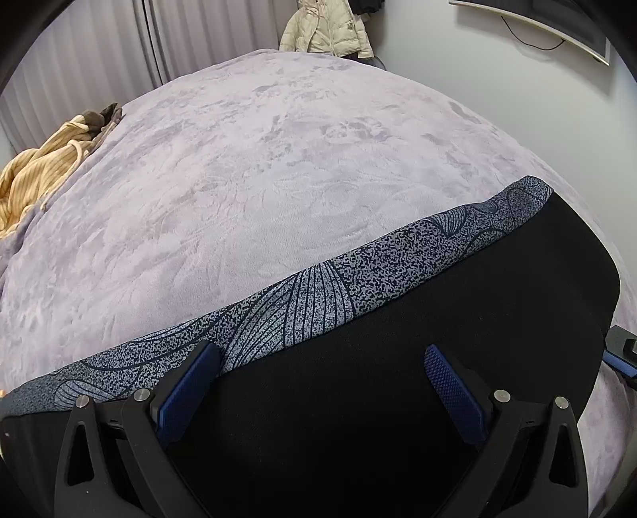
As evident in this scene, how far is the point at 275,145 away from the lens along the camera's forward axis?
211mm

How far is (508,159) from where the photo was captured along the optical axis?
0.671 feet

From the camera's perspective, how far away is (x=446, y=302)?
11.2cm

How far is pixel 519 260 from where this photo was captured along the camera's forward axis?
0.120 metres

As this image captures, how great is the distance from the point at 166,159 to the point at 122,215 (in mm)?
97

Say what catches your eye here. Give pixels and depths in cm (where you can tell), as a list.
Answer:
- plush lilac bed cover (259, 179): 18.7 cm
- speckled grey patterned band (311, 302)
- cream jacket (327, 28)
- pants (398, 358): 10.1 cm
- yellow striped garment (36, 179)
- wall screen (538, 20)

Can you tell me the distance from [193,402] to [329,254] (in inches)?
4.06

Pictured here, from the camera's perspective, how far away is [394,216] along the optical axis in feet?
0.494

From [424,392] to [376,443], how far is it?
0.031m

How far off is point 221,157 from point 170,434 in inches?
9.32

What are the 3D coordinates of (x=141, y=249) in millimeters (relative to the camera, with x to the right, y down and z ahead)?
(-147, -19, 162)

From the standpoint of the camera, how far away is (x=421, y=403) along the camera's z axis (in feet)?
0.295

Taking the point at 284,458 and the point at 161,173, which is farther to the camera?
the point at 161,173

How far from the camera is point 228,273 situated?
5.58 inches

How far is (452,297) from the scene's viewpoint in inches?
4.45

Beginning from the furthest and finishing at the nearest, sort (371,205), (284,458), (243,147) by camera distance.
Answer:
1. (243,147)
2. (371,205)
3. (284,458)

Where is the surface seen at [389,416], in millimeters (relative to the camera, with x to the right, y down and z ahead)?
(29, 61, 89)

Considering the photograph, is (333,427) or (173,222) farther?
(173,222)
